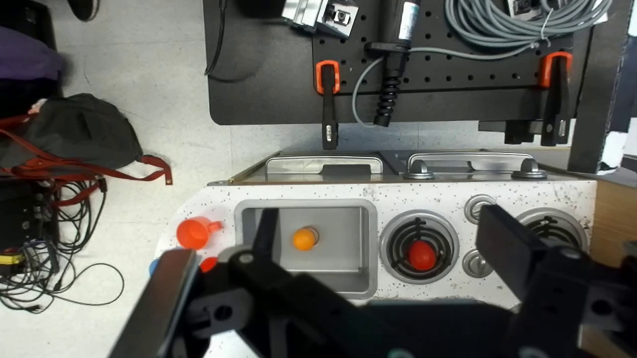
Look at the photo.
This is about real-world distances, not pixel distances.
Prompt: What's the length of the vector from the spot at (351, 129) to the spot at (38, 321)? Roughly is fine. Tell me briefly.
Response: Estimated: 144 cm.

Prompt: Range to the spot at (464, 34)? Roughly is fine. Tell me briefly.
Response: Roughly 43 cm.

Prompt: How much greater is the camera distance to the spot at (43, 233) than to the spot at (516, 292)? Roughly is fine. Tell me briefly.
Response: Looks like 117 cm.

Prompt: Less than 300 cm between the lens and the spot at (38, 321)?
Response: Yes.

